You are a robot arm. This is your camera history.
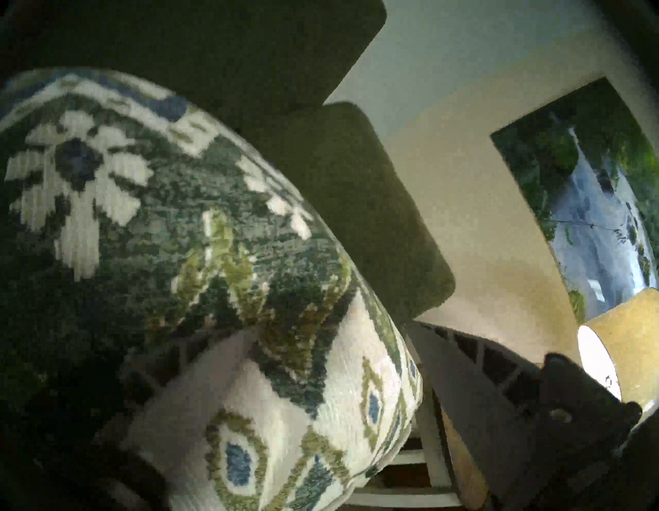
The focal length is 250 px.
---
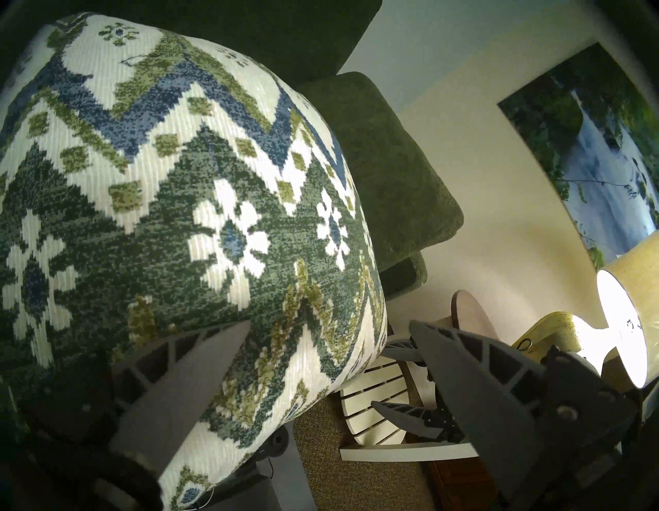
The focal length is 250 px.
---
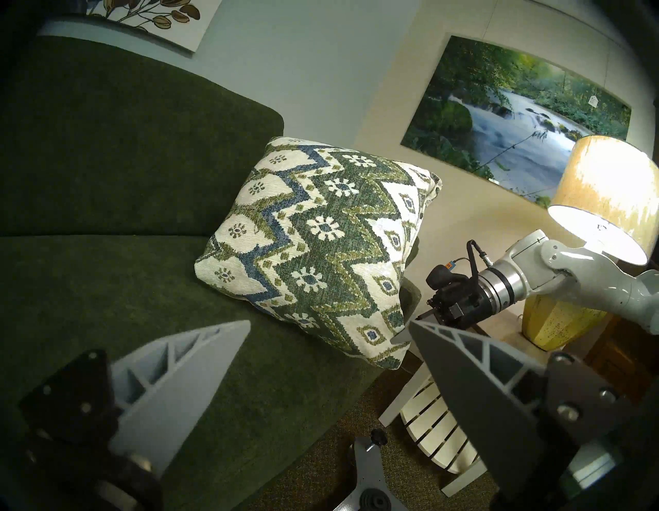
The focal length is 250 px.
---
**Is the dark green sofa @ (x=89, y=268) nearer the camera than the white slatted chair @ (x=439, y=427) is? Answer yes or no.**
Yes

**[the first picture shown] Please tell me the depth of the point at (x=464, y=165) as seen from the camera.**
126.1 cm

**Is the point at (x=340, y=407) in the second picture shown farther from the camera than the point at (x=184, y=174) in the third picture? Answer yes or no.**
Yes

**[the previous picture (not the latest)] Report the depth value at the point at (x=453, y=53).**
115.3 cm

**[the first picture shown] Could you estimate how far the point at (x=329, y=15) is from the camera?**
40.4 cm

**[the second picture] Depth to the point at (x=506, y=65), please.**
108.9 cm

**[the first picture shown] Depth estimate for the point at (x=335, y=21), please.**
42.3 cm

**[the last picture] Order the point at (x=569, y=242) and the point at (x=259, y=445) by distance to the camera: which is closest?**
The point at (x=259, y=445)

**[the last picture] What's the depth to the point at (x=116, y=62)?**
41.2 cm

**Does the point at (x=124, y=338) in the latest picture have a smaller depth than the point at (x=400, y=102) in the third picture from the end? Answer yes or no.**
Yes

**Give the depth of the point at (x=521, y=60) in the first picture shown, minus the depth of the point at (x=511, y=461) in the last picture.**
98.6 cm

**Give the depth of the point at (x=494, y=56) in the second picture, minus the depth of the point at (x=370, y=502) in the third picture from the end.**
48.0 cm

